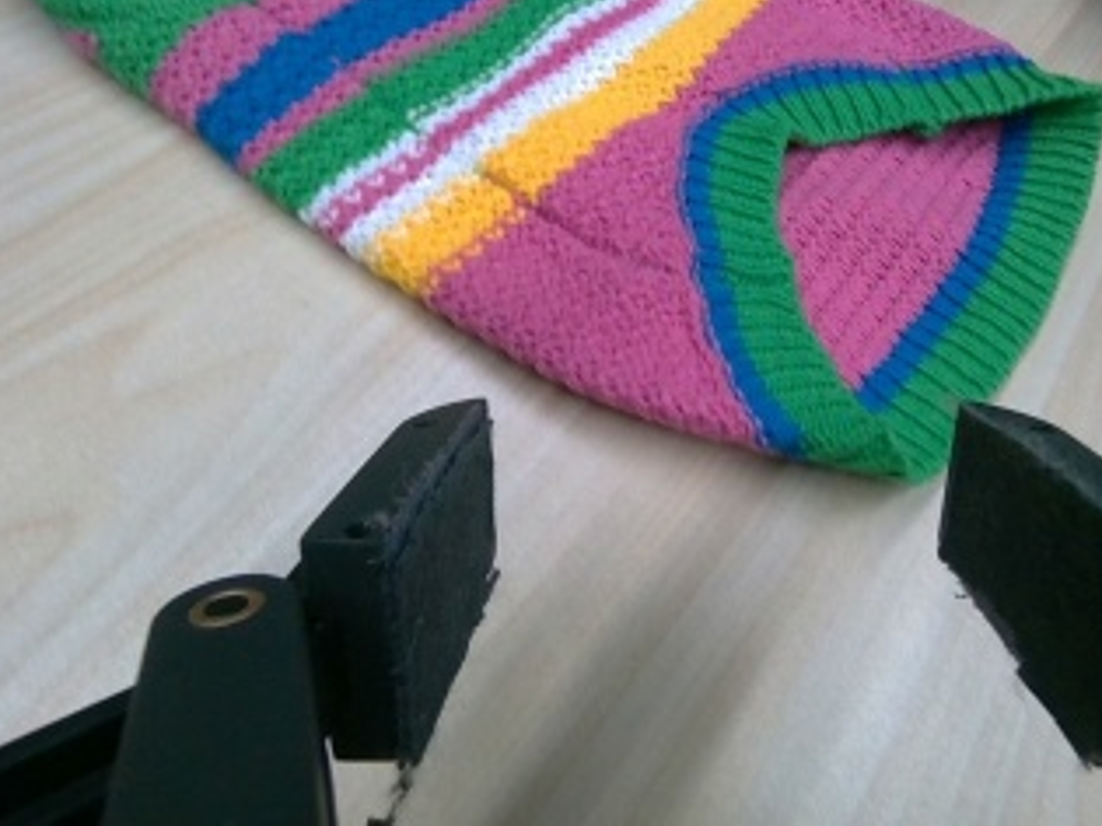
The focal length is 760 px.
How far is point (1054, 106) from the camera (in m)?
0.20
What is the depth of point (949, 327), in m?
0.17
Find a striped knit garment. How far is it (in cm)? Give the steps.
Position in the image: (729, 190)
Endpoints: (62, 27), (1053, 275)
Apparent size = sqrt((1053 - 62)**2 + (275 - 27)**2) = 1022 px
Real size ~ 22.9 cm
Depth = focal length * real size / apparent size = 760 * 22.9 / 1022 = 17.0 cm
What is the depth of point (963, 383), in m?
0.16
